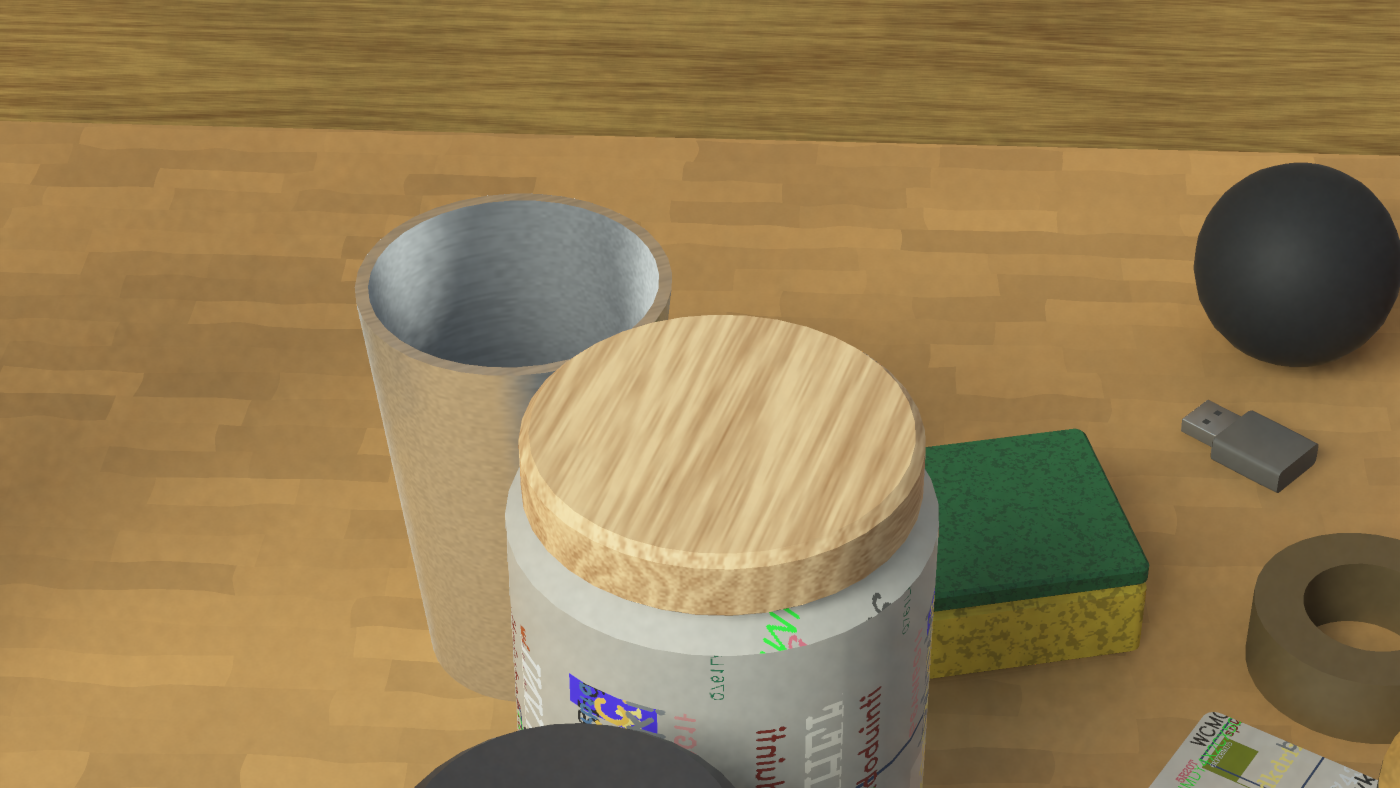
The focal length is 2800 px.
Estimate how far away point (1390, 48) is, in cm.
107.8
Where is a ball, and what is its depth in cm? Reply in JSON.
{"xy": [1298, 264], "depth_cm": 74.9}
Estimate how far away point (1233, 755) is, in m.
0.66
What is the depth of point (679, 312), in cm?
80.9
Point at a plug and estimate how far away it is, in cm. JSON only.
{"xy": [1251, 444], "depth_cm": 74.7}
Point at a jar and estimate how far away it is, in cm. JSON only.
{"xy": [729, 552], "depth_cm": 50.3}
